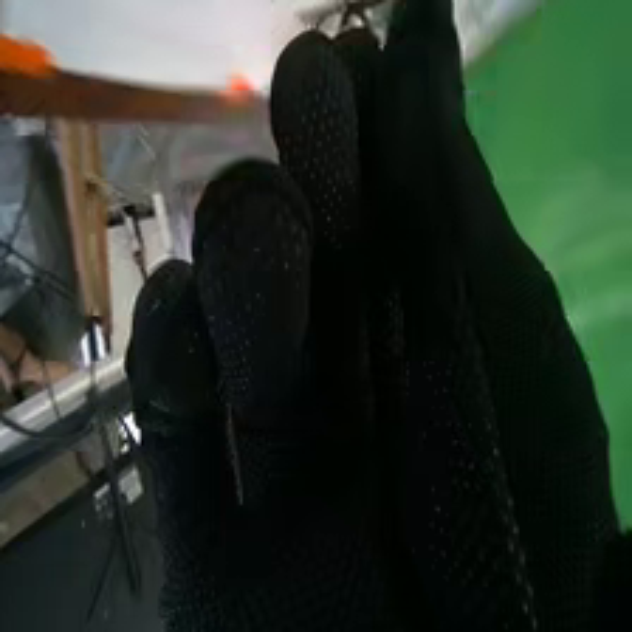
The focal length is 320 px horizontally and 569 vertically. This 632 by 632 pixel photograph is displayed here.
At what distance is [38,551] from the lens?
0.540 meters

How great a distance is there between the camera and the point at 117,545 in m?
0.594

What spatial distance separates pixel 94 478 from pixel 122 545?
3.54 inches

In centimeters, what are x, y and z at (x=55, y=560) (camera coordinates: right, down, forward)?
(-45.7, 23.9, 54.7)

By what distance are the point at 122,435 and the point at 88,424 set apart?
3.04 inches

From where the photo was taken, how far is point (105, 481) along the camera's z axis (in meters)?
0.607

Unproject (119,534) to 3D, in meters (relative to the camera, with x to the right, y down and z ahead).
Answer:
(-0.379, 0.236, 0.600)

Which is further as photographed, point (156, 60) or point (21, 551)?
point (21, 551)

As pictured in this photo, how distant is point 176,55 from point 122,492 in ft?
2.022

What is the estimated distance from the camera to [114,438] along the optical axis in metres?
0.623

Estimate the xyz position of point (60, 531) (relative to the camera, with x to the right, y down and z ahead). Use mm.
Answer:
(-456, 216, 558)

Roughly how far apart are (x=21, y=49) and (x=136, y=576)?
2.069 feet

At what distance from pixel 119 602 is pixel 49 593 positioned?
0.346 feet

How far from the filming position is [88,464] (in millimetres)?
600

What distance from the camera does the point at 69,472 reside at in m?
0.581

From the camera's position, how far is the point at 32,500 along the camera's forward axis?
549 mm

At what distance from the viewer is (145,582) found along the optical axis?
60.5cm

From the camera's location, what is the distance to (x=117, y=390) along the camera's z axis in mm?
582

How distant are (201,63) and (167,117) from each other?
32 millimetres
